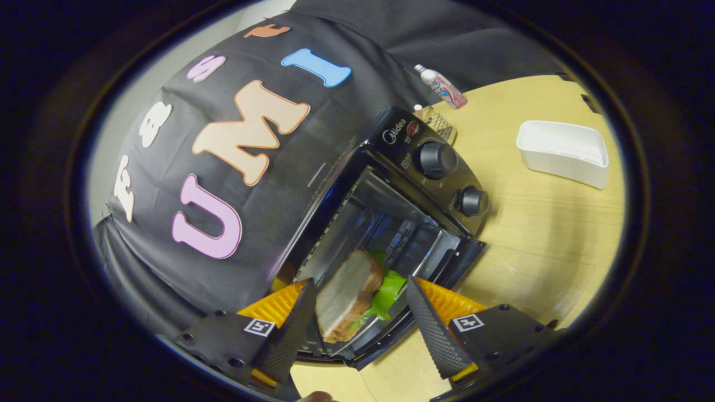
<question>Would you say the point at (434, 276) lies more than 4 inches from where the camera is?</question>
<answer>yep</answer>
<question>How far back from the lens is the point at (462, 125) (inches)? A rough figure will do. Reply in plain English.</question>
<answer>Roughly 14 inches.</answer>
<question>Where along the depth axis is the point at (487, 123), counting from the camera (inches)? A rough figure will do. Reply in plain English.</question>
<answer>That's 11 inches.</answer>
<question>Is the point at (373, 105) more remote from the camera than the point at (380, 159)?</question>
<answer>yep</answer>
<question>Depth reading at the point at (370, 87) (inches)? A rough figure will do. Reply in plain English.</question>
<answer>Its depth is about 23 inches.</answer>
<question>Is the point at (244, 266) less than 44 inches from the camera?</question>
<answer>yep</answer>
